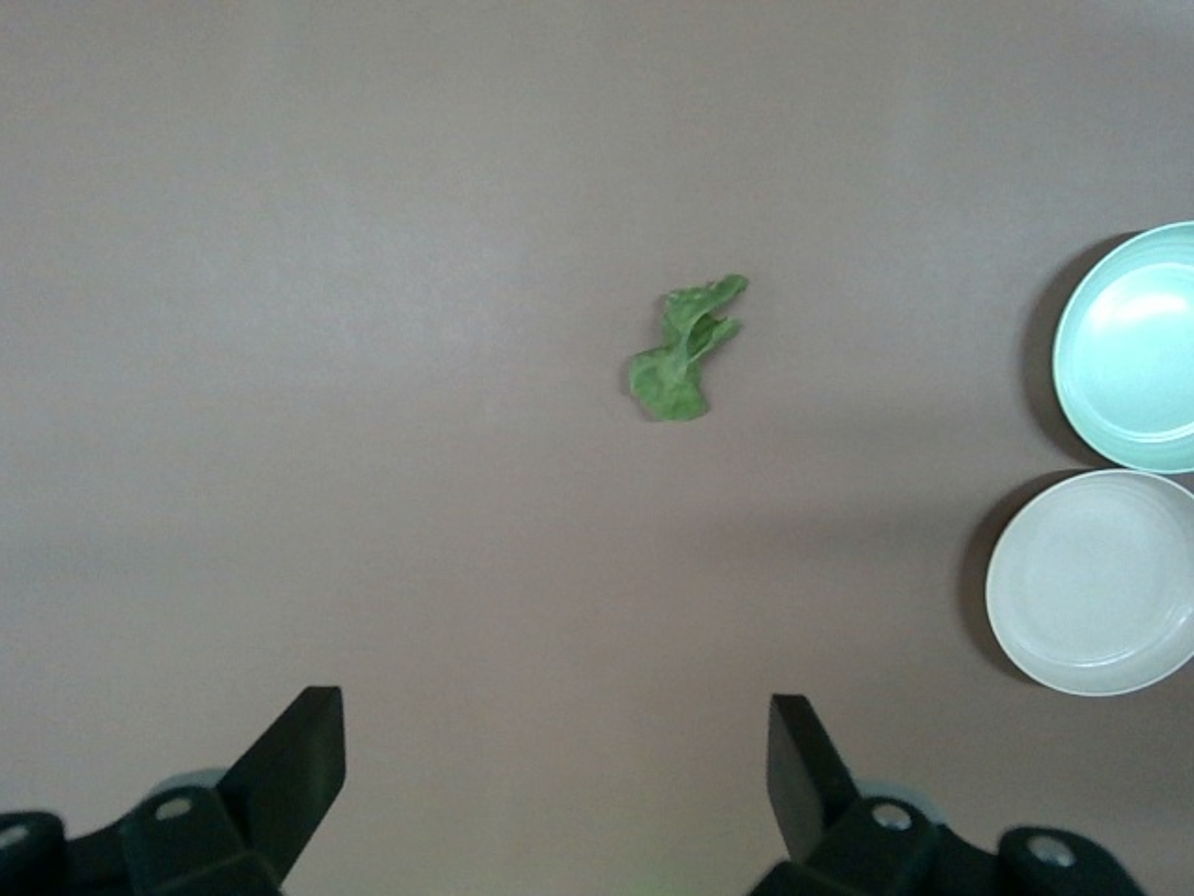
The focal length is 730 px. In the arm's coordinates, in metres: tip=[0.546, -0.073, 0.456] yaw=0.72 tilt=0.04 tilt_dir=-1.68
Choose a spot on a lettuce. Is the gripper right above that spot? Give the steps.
Lettuce: at (687, 351)
Spot straight below the gripper: (609, 464)
Error right in the image ≈ 0.064 m
Error up in the image ≈ 0.093 m
Image right, in the arm's axes = (cos(yaw), sin(yaw)) = (cos(0.72), sin(0.72)) = (0.752, 0.659)
Image up, in the arm's axes = (-sin(yaw), cos(yaw)) = (-0.659, 0.752)
Move = error right · image right + error up · image up = 0.064 · (0.752, 0.659) + 0.093 · (-0.659, 0.752) = (-0.013, 0.112) m
Goal = tip + move = (0.546, -0.073) + (-0.013, 0.112) = (0.533, 0.039) m
Distance to move = √((-0.013)² + 0.112²) = 0.113 m
Lined up (within 0.02 m)? 0.113 ≥ 0.02, so no
